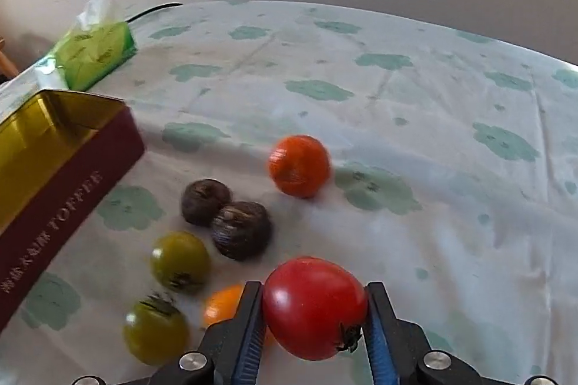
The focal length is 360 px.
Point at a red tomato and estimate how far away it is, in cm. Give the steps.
Pixel: (314, 303)
Endpoints: (263, 291), (361, 326)
Span in the image = √((361 - 263)² + (326 - 291)²) = 104 px
True span ≈ 3.1 cm
Distance = focal length · true span / span in the image = 360 · 3.1 / 104 = 10.7 cm
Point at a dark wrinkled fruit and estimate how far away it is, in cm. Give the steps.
Pixel: (242, 228)
Endpoints: (212, 240), (270, 220)
Span in the image = √((270 - 212)² + (240 - 220)²) = 61 px
True span ≈ 3.7 cm
Distance = focal length · true span / span in the image = 360 · 3.7 / 61 = 21.8 cm
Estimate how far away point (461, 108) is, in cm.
32.9
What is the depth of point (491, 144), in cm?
29.3
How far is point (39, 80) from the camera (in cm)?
38.6
